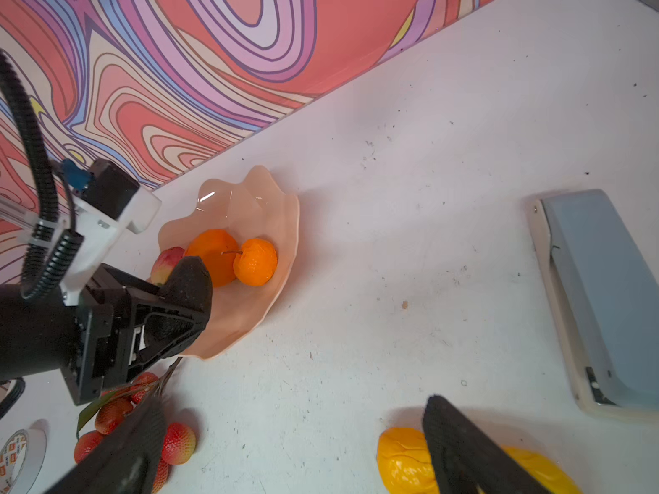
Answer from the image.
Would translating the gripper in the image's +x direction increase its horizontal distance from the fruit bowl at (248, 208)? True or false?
true
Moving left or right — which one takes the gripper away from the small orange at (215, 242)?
right
